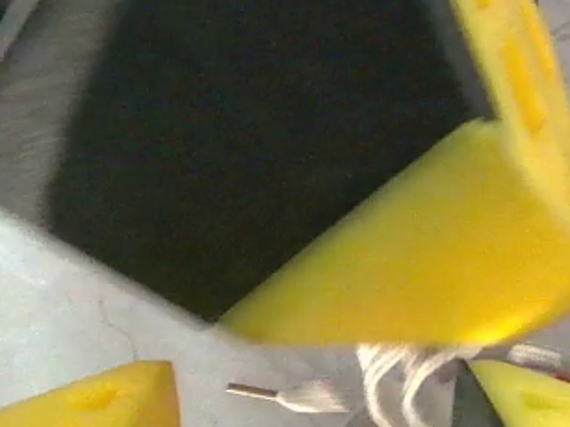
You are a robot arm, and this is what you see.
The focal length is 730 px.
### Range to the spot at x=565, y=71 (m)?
About 0.282 m from the camera.

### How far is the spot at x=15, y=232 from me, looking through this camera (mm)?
I'd say 316 mm.

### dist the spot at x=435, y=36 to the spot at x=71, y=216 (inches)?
Around 1.5 in.

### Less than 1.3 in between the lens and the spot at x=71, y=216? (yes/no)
no

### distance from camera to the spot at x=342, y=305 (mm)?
Depth: 68 mm.

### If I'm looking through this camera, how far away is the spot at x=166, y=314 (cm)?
Its depth is about 28.1 cm.

